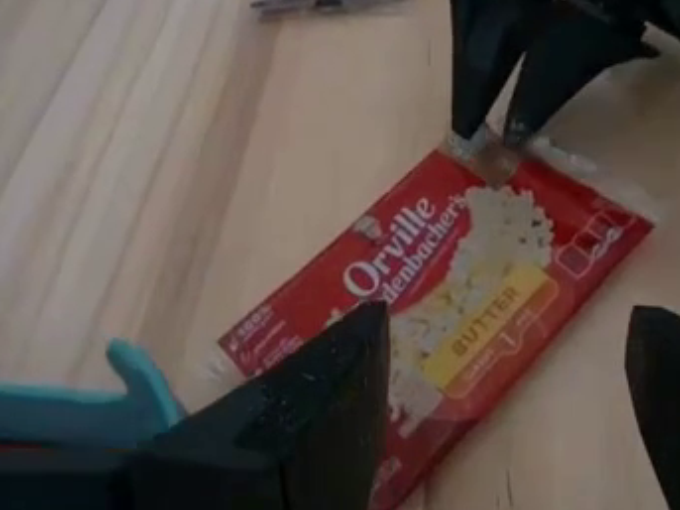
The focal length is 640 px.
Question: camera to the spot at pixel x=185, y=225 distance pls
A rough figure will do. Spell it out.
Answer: Thirty-four centimetres

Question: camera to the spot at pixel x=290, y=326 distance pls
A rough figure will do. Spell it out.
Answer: Twenty-seven centimetres

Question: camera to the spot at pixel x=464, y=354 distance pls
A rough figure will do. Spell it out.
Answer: Twenty-four centimetres

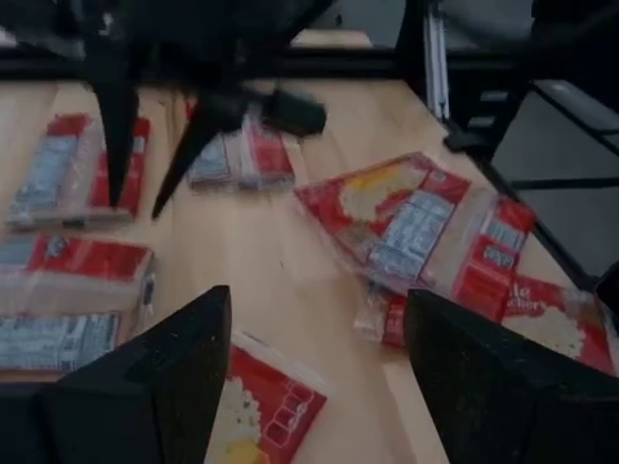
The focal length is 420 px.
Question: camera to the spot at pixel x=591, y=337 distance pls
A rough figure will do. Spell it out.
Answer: Thirty-one centimetres

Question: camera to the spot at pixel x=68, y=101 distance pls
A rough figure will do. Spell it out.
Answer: Forty-eight centimetres

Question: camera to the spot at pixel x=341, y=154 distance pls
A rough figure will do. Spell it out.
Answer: Forty-seven centimetres

